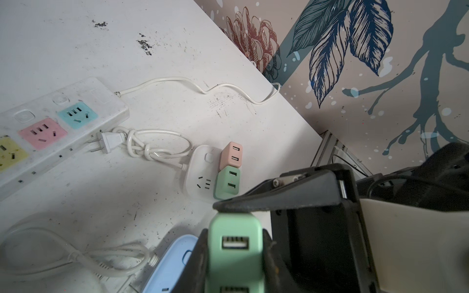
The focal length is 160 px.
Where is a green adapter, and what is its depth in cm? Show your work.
Location: (235, 274)
Edges: (208, 252), (262, 252)
Apparent size = 262 − 208 = 54 px
Actual size ≈ 2.4 cm
Distance = focal length × actual size ÷ apparent size = 160 × 2.4 ÷ 54 = 7.1 cm
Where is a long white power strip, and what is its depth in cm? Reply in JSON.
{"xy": [47, 127], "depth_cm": 21.8}
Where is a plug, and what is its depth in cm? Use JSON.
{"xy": [110, 139], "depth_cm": 24.9}
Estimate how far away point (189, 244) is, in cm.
22.9
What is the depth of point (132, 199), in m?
0.248
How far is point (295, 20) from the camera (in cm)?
46.6
